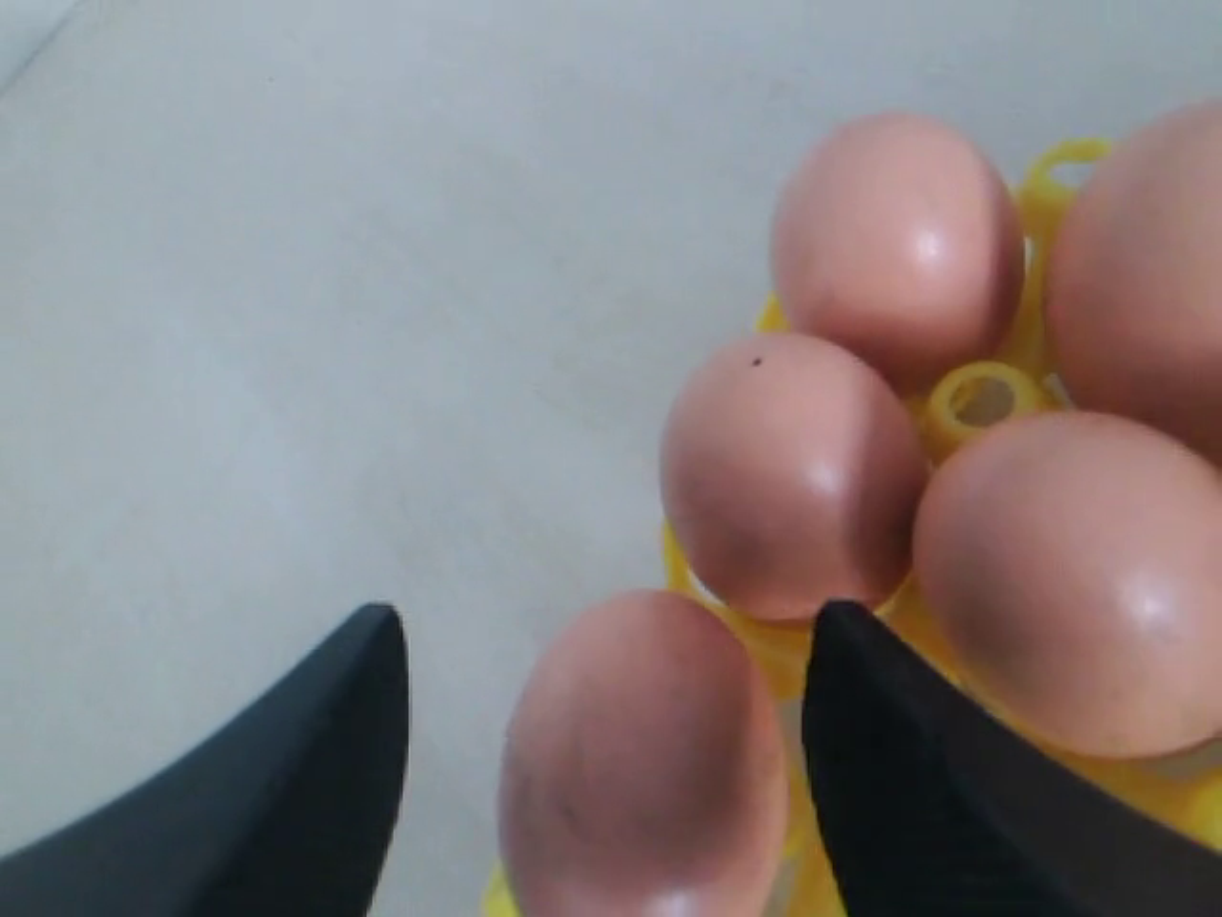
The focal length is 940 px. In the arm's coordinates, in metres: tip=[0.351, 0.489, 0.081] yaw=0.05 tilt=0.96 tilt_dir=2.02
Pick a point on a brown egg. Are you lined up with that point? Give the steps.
Brown egg: at (1072, 530)
Spot straight below the gripper: (646, 692)
Error right in the image ≈ 0.056 m
Error up in the image ≈ 0.015 m
Image right, in the arm's axes = (cos(yaw), sin(yaw)) = (cos(0.05), sin(0.05)) = (0.999, 0.050)
Image up, in the arm's axes = (-sin(yaw), cos(yaw)) = (-0.050, 0.999)
Move = error right × image right + error up × image up = 0.056 × (0.999, 0.050) + 0.015 × (-0.050, 0.999) = (0.055, 0.018) m
Goal = tip + move = (0.351, 0.489) + (0.055, 0.018) = (0.406, 0.507) m
Distance to move = √(0.055² + 0.018²) = 0.058 m
Lined up (within 0.02 m)? 0.058 ≥ 0.02, so no
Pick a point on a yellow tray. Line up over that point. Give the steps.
Yellow tray: at (1007, 377)
Spot straight below the gripper: (646, 692)
Error right in the image ≈ 0.053 m
Error up in the image ≈ 0.050 m
Image right, in the arm's axes = (cos(yaw), sin(yaw)) = (cos(0.05), sin(0.05)) = (0.999, 0.050)
Image up, in the arm's axes = (-sin(yaw), cos(yaw)) = (-0.050, 0.999)
Move = error right × image right + error up × image up = 0.053 × (0.999, 0.050) + 0.050 × (-0.050, 0.999) = (0.050, 0.053) m
Goal = tip + move = (0.351, 0.489) + (0.050, 0.053) = (0.401, 0.542) m
Distance to move = √(0.050² + 0.053²) = 0.073 m
Lined up before moving (within 0.02 m)? 0.073 ≥ 0.02, so no
